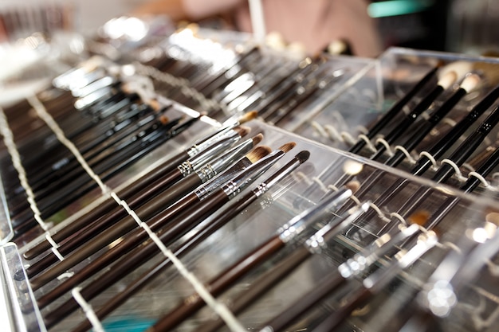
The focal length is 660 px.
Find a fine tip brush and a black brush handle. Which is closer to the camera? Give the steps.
Fine tip brush: pixel (131, 223), depth ≈ 34.1 cm
Black brush handle: pixel (394, 111), depth ≈ 41.4 cm
Comparison: 34.1 < 41.4
Closer: fine tip brush
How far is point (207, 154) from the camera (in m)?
0.38
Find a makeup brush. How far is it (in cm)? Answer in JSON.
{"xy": [167, 233], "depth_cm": 32.6}
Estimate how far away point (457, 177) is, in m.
0.35
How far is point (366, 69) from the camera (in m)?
0.47
